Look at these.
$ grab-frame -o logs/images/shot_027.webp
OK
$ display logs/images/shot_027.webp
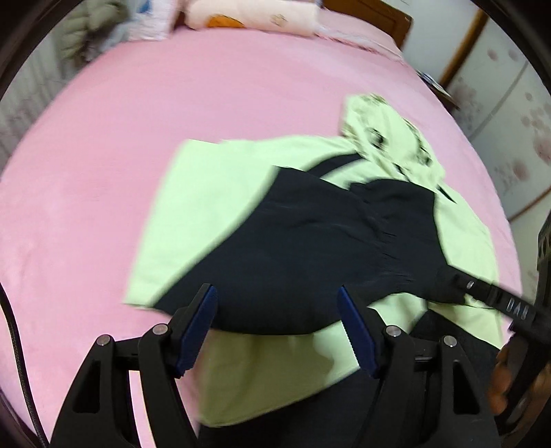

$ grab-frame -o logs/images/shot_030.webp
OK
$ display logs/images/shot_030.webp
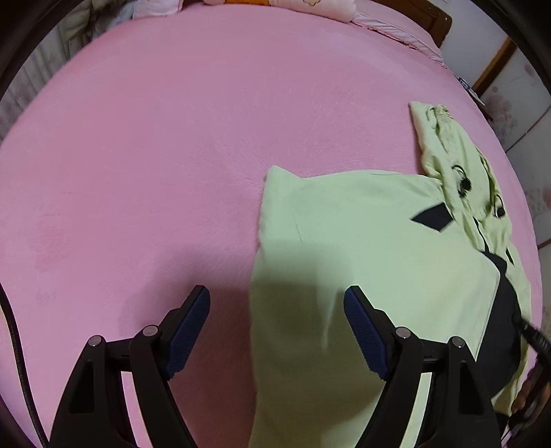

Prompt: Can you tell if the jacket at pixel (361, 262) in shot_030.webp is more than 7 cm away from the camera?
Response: Yes.

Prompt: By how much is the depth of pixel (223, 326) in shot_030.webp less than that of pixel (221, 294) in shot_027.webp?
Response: 5.3 cm.

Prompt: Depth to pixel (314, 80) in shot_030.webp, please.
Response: About 23.9 cm.

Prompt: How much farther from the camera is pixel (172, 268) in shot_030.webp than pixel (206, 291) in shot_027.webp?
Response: 2.6 cm.

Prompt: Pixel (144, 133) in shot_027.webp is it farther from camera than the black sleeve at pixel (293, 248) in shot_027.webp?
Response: Yes.

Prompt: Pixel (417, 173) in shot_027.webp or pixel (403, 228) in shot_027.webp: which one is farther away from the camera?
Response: Pixel (417, 173) in shot_027.webp.

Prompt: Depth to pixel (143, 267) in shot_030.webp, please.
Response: About 12.4 cm.

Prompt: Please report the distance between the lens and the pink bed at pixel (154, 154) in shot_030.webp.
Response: About 16.1 cm.

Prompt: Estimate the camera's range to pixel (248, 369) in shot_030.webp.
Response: About 11.4 cm.

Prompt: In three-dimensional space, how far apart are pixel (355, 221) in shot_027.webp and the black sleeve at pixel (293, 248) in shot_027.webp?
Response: About 8.9 cm.

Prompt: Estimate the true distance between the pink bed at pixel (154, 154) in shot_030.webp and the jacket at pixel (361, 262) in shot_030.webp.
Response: About 19.7 cm.

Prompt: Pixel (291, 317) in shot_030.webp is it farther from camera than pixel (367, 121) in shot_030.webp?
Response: No.

